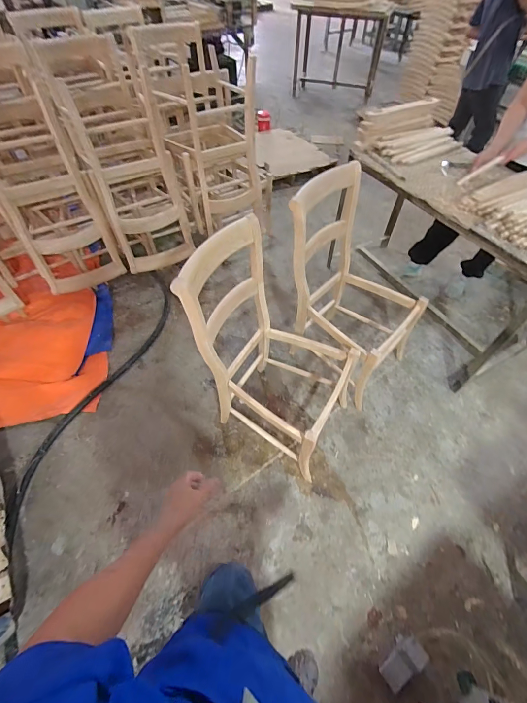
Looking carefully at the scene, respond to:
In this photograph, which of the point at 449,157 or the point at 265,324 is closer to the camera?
the point at 265,324

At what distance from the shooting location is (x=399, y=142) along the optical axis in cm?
164.7

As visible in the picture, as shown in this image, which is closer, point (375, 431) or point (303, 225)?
point (303, 225)

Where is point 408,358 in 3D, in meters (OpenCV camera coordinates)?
(0.843, 0.039, 1.856)

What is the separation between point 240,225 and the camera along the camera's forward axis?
1.051 m

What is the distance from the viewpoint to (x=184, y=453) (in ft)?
4.962

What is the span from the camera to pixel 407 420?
1.636m

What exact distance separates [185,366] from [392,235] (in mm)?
1886

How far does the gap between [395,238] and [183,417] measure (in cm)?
207.4

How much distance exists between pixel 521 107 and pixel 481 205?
0.543 m

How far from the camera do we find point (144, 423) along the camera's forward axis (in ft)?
5.308

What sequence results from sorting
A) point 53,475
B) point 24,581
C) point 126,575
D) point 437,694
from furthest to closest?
point 53,475 > point 24,581 > point 437,694 > point 126,575

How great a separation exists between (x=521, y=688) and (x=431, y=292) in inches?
73.59

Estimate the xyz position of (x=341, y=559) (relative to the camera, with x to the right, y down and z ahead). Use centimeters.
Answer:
(31.7, 84.3, 129.7)

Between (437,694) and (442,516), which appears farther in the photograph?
(442,516)

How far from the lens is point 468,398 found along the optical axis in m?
1.706

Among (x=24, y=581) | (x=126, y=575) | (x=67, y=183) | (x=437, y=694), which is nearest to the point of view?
(x=126, y=575)

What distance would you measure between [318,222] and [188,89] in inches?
46.53

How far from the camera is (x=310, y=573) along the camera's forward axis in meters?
1.256

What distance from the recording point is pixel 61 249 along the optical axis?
1864 mm

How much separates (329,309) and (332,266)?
54.1cm

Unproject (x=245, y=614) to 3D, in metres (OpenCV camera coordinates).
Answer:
(-0.033, 0.471, 0.573)

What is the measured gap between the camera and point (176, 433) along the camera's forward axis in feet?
5.173
